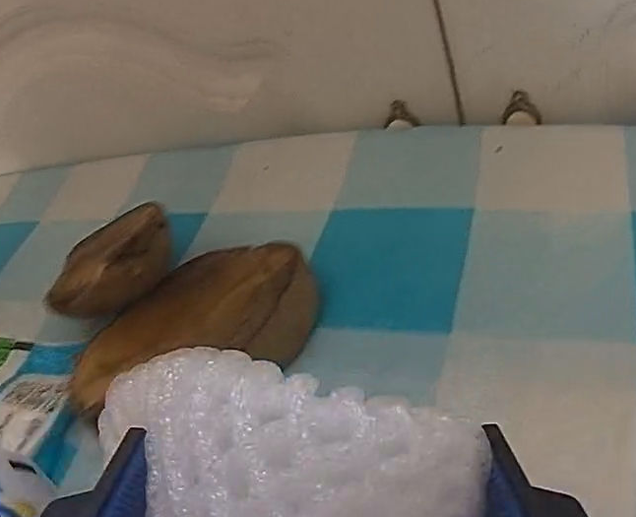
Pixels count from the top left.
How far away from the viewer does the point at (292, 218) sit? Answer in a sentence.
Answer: The depth of the point at (292, 218) is 23.6 cm.
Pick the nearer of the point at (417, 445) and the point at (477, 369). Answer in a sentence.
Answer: Between the point at (477, 369) and the point at (417, 445), the nearer to the camera turns out to be the point at (417, 445).
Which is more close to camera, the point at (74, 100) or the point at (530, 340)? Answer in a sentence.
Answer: Of the point at (74, 100) and the point at (530, 340), the shallower in depth is the point at (530, 340).
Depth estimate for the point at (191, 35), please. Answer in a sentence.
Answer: The point at (191, 35) has a depth from the camera of 26.0 cm.
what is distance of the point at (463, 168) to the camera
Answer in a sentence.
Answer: The z-distance from the camera to the point at (463, 168) is 22.8 cm.
